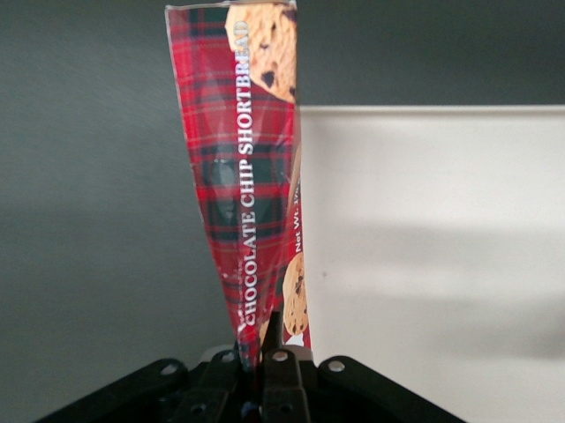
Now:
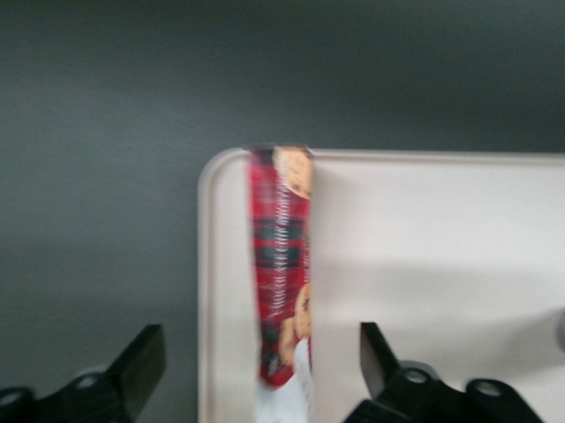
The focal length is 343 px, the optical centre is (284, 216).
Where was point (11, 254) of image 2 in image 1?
[34, 226]
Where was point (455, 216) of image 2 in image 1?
[519, 176]
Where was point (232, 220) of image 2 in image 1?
hidden
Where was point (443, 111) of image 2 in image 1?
[511, 49]
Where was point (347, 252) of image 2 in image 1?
[393, 219]
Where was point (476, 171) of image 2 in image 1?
[548, 122]
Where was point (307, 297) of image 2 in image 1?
moved
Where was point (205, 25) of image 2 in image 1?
out of view
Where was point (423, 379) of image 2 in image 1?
on the gripper
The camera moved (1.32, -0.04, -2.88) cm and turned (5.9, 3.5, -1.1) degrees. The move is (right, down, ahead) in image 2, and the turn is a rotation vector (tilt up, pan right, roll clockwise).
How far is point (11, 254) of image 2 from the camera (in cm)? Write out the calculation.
In image 1: (34, 226)
Lens distortion: small
With the camera's turn undone = (34, 226) rotated by (-5.9, -3.5, 1.1) degrees = (-2, 258)
Parallax in x = -2 − 11 = -13 px
Pixels from centre = -2 − 284 = -286 px
Depth = (focal length × move right − pixels from centre × move ahead) / parallax = (343 × 1.32 − (-286) × (-2.88)) / (-13) = (452.76 − 823.68) / (-13) = -370.92 / (-13) = 28.5 cm
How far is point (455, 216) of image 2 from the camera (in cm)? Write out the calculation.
In image 1: (519, 176)
Lens distortion: small
With the camera's turn undone = (519, 176) rotated by (-5.9, -3.5, 1.1) degrees = (489, 216)
Parallax in x = 489 − 455 = 34 px
Pixels from centre = 489 − 284 = 205 px
Depth = (focal length × move right − pixels from centre × move ahead) / parallax = (343 × 1.32 − 205 × (-2.88)) / 34 = (452.76 − (-590.4)) / 34 = 1043.16 / 34 = 30.7 cm
